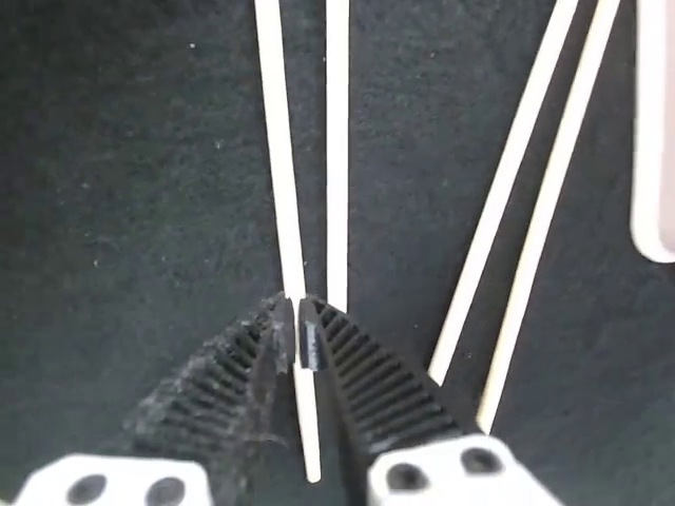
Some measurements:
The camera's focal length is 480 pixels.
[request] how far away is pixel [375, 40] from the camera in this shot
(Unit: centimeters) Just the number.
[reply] 13.4
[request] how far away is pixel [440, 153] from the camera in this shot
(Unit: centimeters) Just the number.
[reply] 14.6
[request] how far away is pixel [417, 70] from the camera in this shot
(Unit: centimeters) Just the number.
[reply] 13.8
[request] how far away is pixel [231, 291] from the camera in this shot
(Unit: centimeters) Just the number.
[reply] 14.0
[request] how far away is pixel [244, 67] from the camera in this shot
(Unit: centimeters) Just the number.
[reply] 12.7
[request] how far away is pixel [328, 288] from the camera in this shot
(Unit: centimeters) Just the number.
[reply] 14.7
